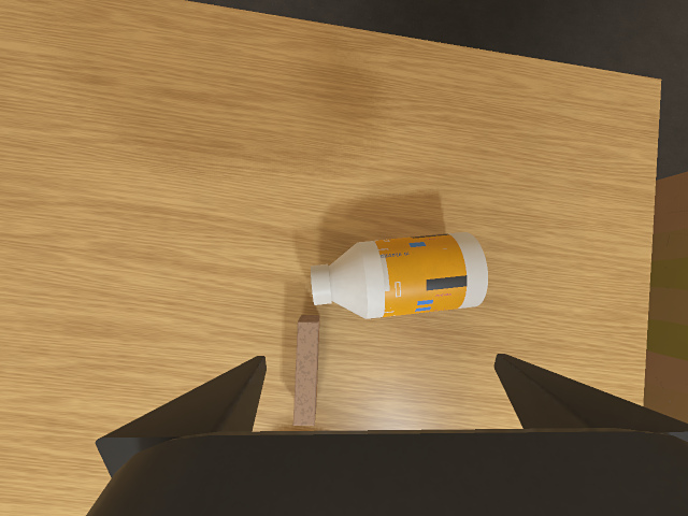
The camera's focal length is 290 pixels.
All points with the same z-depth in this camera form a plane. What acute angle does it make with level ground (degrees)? 5
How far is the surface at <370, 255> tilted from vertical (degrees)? 53
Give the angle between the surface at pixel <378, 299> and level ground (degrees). 27
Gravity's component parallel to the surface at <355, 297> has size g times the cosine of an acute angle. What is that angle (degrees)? 47
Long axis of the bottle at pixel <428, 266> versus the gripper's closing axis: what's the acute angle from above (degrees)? 5
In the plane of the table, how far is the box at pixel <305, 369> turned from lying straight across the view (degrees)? 88
